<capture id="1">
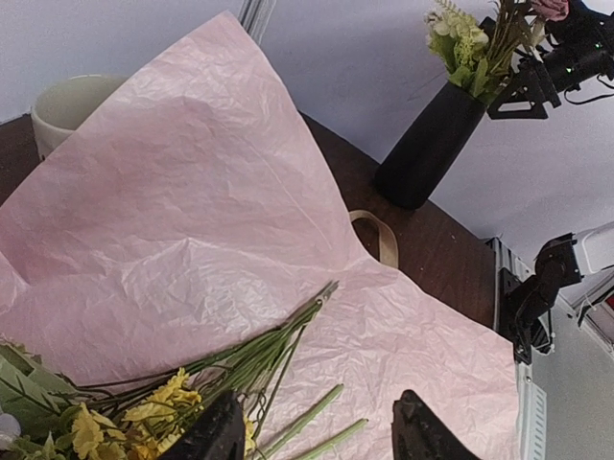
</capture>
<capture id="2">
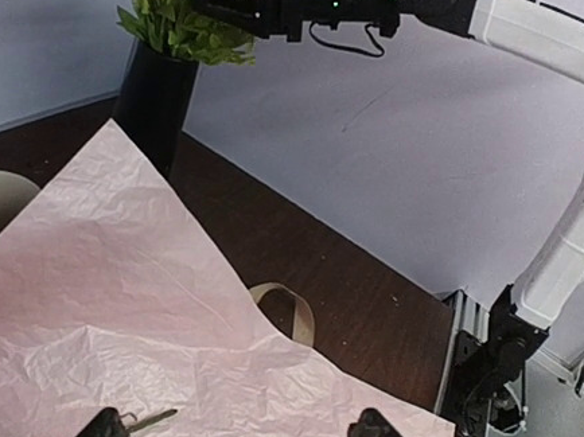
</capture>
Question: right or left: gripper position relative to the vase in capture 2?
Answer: right

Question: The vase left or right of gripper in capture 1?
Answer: right

